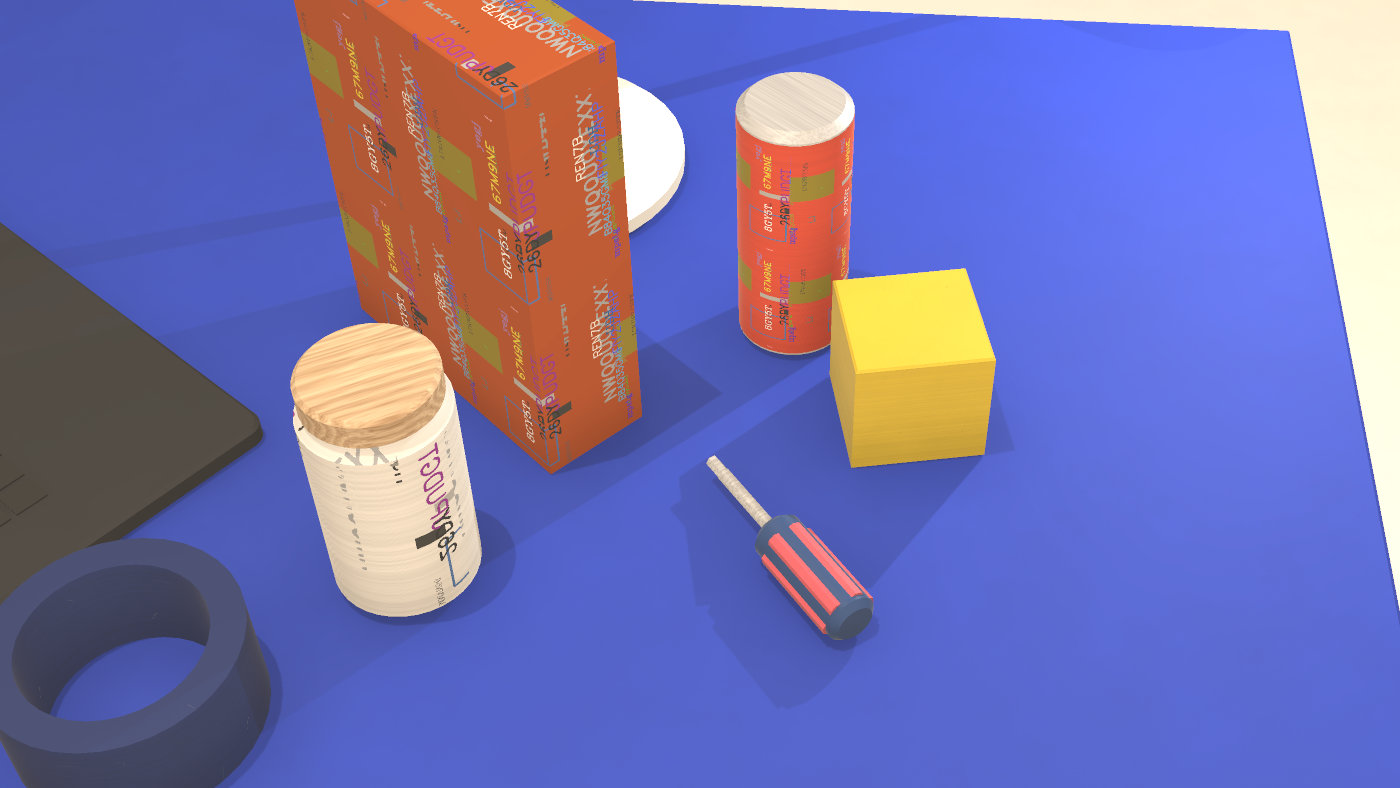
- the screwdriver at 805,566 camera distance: 73.8 cm
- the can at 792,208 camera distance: 79.3 cm
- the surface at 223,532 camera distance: 79.1 cm
